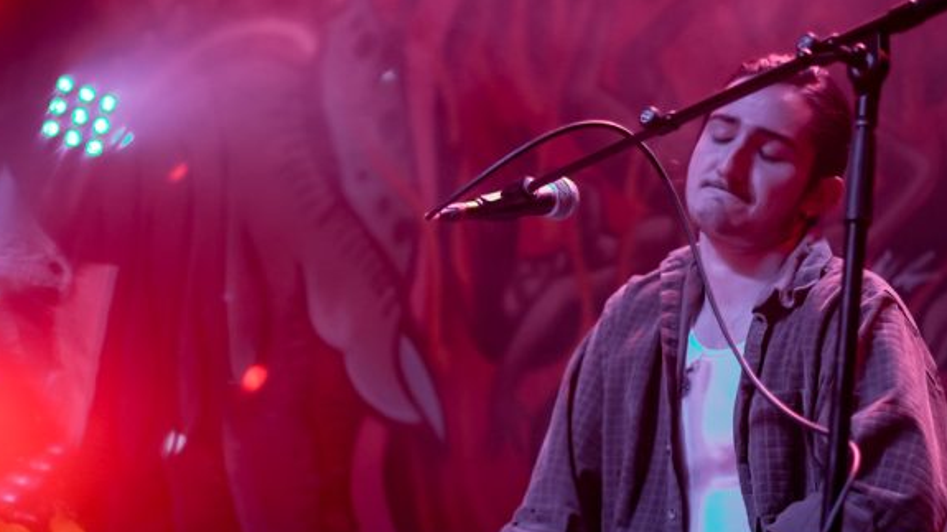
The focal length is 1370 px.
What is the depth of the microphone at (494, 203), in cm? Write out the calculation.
Opposite edges: (437, 208), (579, 204)
Physical size across the view ≈ 20.3 cm
Size in the image = sqrt((579 - 437)^2 + (208 - 204)^2) = 142 px
Distance from the camera = focal length * physical size / size in the image = 1370 * 20.3 / 142 = 195.9 cm
